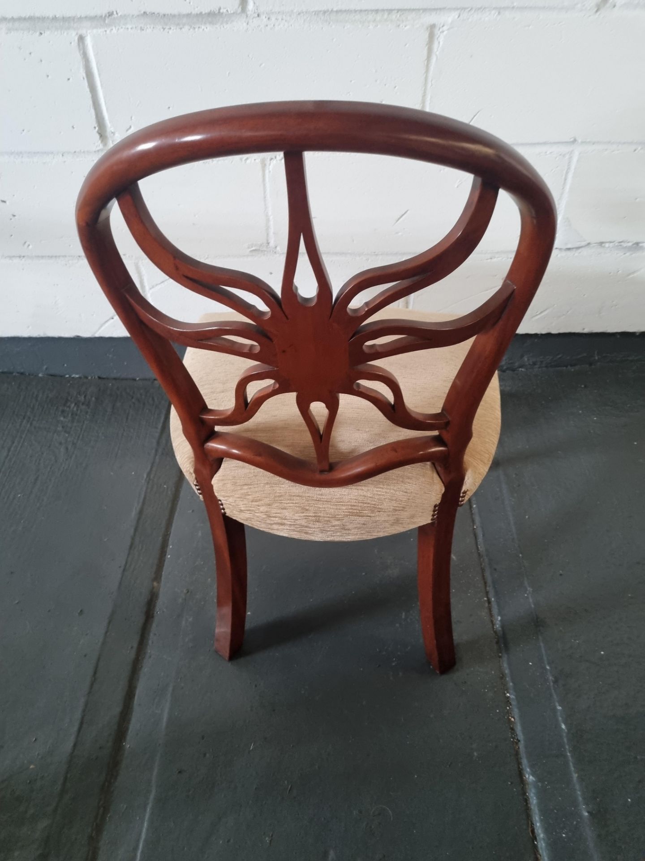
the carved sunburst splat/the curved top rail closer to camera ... The curved top rail.
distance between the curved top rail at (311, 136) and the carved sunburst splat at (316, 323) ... 0.22 metres.
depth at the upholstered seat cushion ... 1.20 metres.
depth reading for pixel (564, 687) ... 1.50 metres.
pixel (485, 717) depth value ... 1.47 metres.
